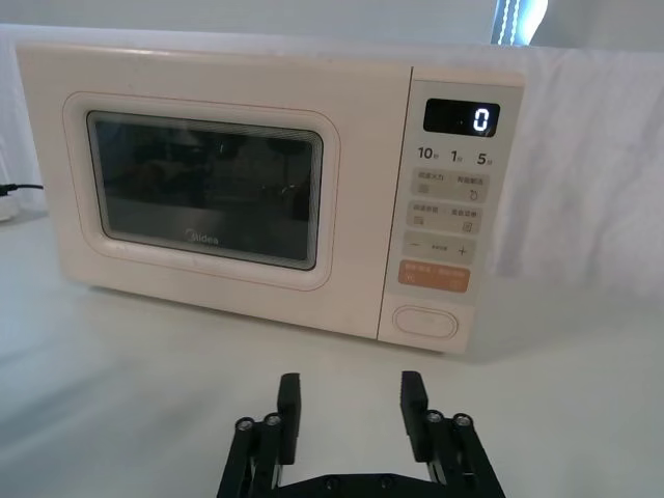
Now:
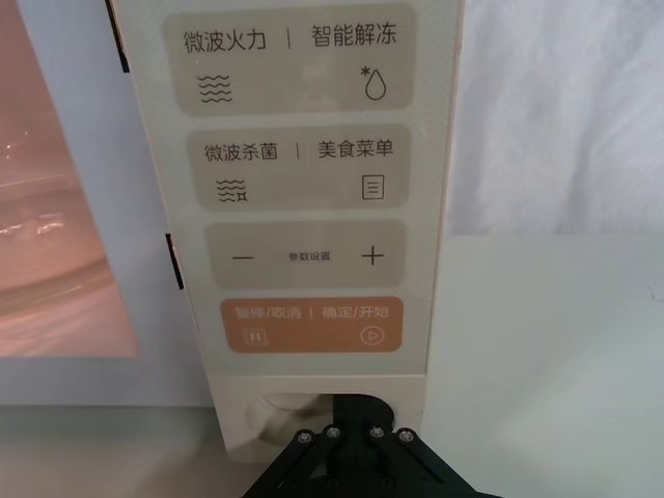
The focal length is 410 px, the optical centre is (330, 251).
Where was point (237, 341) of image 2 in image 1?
[401, 278]
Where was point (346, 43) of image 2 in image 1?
[467, 182]
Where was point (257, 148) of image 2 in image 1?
[431, 208]
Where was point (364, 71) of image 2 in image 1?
[471, 190]
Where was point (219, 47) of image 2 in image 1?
[429, 177]
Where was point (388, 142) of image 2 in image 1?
[475, 213]
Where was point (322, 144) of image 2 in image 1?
[452, 210]
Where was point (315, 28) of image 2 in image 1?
[459, 177]
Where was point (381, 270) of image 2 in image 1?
[464, 257]
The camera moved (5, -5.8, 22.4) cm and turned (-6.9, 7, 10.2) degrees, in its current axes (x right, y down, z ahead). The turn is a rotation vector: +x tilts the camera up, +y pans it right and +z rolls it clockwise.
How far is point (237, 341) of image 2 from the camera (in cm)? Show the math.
Same point in image 1: (401, 278)
Lens distortion: small
Corrected for the turn = (401, 278) rotated by (6.9, -7, -10.2) degrees = (350, 220)
Disparity in y = 220 - 341 = -121 px
Pixels from centre = 220 - 251 = -31 px
Depth = (focal length × move down - pixels from centre × move ahead) / disparity = (410 × (-5.8) - (-31) × 22.4) / (-121) = (-2378 - (-694.4)) / (-121) = -1683.6 / (-121) = 13.9 cm
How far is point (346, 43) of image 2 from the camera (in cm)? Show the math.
Same point in image 1: (467, 182)
Lens distortion: small
Corrected for the turn = (467, 182) rotated by (6.9, -7, -10.2) degrees = (398, 114)
Disparity in y = 114 - 43 = 71 px
Pixels from centre = 114 - 251 = -137 px
Depth = (focal length × move down - pixels from centre × move ahead) / disparity = (410 × (-5.8) - (-137) × 22.4) / 71 = (-2378 - (-3068.8)) / 71 = 690.8 / 71 = 9.7 cm
